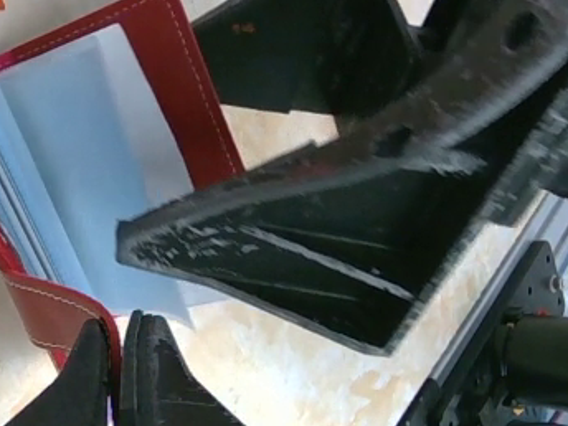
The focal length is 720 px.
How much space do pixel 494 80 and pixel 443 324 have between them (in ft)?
1.136

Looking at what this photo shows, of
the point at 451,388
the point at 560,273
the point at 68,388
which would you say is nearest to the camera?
the point at 68,388

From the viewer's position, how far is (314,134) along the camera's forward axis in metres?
0.376

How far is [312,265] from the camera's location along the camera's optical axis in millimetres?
199

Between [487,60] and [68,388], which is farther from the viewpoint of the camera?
[487,60]

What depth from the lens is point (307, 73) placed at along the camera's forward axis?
10.64 inches

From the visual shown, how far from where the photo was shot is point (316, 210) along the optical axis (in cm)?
18.8

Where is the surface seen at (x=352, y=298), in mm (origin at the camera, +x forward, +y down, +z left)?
(206, 24, -18)

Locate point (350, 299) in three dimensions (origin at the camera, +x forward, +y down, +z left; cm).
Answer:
(20.6, 2.4, -1.8)

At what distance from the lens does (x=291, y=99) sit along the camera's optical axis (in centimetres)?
27.7

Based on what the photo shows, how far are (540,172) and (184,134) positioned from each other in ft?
0.351

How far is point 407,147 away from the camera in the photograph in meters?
0.168

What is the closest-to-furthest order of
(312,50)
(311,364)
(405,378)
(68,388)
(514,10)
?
(68,388)
(514,10)
(312,50)
(311,364)
(405,378)

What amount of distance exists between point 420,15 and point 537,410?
29.6 cm

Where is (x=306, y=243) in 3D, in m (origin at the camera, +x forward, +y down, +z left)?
(0.194, 0.008, -0.005)

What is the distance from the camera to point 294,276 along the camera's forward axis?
7.95 inches

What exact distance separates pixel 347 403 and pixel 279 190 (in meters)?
0.249

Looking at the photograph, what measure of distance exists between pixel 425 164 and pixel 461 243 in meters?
0.023

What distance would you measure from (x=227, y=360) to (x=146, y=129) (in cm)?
14.8

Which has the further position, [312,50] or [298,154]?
[312,50]

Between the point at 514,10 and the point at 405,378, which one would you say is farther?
the point at 405,378

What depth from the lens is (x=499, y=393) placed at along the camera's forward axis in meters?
0.509

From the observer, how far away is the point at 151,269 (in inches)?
7.78
